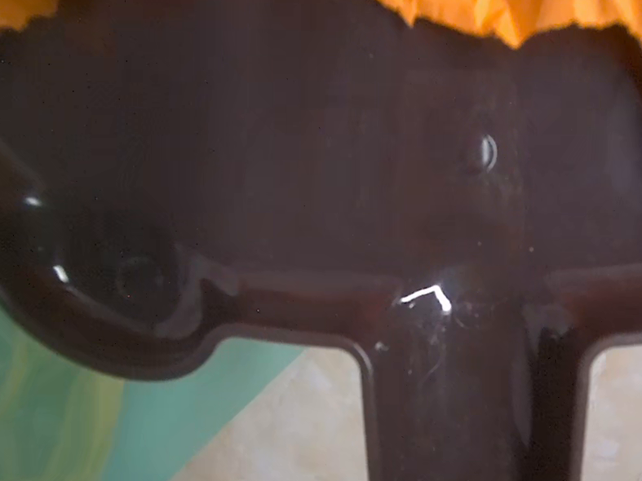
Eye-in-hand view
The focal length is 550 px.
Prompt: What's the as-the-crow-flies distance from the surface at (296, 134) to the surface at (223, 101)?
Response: ~0.011 metres

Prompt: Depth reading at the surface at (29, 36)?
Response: ~0.088 metres

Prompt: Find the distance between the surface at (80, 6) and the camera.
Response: ~0.085 metres

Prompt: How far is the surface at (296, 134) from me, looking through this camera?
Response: ~0.080 metres

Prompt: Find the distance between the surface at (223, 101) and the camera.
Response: ~0.083 metres

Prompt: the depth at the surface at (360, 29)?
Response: ~0.076 metres

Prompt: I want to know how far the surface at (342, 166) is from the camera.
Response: ~0.079 metres

